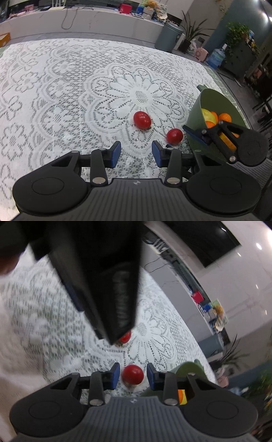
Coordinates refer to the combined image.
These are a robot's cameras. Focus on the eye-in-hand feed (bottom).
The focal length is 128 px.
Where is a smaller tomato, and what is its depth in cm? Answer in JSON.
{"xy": [133, 374], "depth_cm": 17.9}
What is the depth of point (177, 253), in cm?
143.9
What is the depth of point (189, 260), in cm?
140.9
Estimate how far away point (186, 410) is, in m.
0.048
